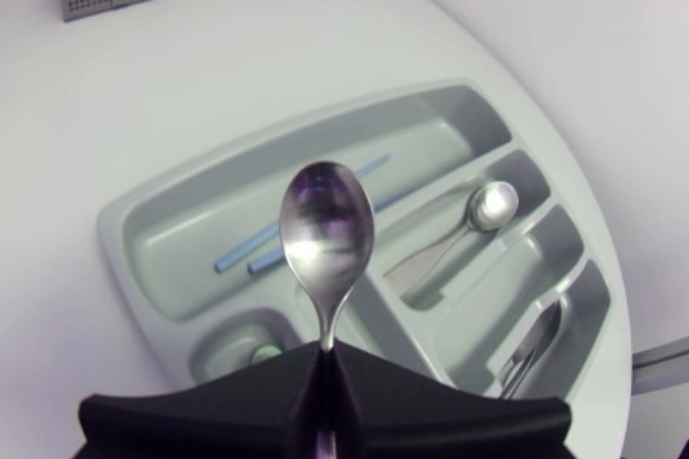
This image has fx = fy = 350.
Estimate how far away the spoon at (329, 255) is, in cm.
10.2
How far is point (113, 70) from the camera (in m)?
0.23
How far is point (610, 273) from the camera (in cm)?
39.2
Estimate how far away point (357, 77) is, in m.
0.33
